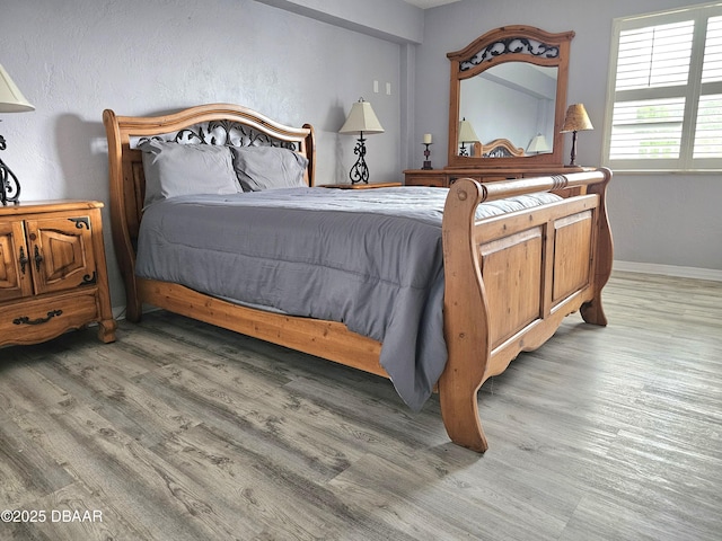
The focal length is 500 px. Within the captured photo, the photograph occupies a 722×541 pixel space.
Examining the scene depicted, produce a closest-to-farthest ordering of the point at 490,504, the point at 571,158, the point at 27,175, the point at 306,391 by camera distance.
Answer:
1. the point at 490,504
2. the point at 306,391
3. the point at 27,175
4. the point at 571,158

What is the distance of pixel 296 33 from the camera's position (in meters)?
4.09

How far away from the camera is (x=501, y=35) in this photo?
465 centimetres

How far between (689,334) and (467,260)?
1895 millimetres

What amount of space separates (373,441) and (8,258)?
6.14 feet

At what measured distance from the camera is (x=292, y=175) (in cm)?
369

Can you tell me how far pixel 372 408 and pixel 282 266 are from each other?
701 millimetres

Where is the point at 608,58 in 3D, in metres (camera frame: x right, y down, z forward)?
(2.08, -1.78, 4.17)

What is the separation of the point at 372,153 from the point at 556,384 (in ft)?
11.3

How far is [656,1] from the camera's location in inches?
154

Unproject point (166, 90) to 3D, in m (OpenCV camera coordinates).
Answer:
(-1.29, -1.19, 3.30)

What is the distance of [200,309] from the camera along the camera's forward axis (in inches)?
104

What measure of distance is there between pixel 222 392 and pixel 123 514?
0.75 meters

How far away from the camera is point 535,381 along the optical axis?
2.14 m

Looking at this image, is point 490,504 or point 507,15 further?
point 507,15

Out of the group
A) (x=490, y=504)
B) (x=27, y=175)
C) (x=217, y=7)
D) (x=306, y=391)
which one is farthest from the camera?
(x=217, y=7)

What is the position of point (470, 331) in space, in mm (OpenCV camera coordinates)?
(344, 193, 1556)

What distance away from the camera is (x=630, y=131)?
13.7 ft

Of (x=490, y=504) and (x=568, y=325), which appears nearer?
(x=490, y=504)

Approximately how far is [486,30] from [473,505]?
15.0 feet

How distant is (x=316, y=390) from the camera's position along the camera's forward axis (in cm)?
209

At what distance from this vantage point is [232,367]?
7.70 feet

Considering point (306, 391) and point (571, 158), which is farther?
point (571, 158)
